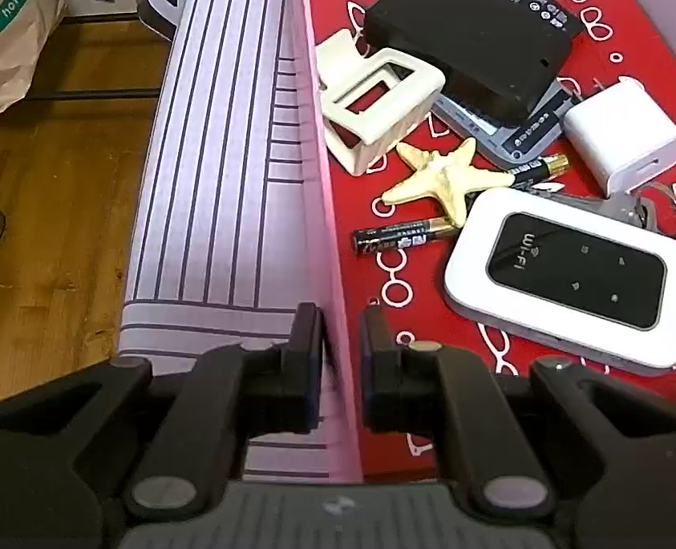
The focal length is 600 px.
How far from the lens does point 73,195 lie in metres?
1.02

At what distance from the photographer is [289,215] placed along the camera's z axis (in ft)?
0.83

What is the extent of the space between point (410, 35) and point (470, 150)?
59 mm

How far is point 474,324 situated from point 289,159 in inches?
4.37

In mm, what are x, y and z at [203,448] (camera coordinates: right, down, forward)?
(-16, 22, 70)

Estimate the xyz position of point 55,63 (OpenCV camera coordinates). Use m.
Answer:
(-0.616, -0.438, 1.135)

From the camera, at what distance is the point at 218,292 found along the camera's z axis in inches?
9.41

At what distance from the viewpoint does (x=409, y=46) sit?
25.2 cm

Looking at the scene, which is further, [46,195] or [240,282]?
[46,195]

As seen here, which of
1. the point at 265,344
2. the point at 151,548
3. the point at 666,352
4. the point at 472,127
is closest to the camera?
the point at 151,548

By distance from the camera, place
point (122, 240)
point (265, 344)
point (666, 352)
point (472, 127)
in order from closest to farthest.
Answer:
point (666, 352), point (265, 344), point (472, 127), point (122, 240)

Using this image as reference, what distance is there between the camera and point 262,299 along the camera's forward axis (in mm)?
238

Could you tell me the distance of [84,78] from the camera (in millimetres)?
1116

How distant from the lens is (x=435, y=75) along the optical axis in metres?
0.24

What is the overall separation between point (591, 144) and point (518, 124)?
0.113 ft

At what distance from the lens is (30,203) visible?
1016 millimetres

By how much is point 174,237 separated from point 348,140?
85 mm

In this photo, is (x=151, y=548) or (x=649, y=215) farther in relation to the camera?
(x=649, y=215)

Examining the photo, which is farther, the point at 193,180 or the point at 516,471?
the point at 193,180

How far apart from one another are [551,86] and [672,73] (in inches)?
3.20

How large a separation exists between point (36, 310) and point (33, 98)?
0.38m

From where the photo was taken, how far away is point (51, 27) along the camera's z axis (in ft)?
3.10

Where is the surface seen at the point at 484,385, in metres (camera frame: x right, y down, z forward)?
(0.022, 0.017, 0.088)
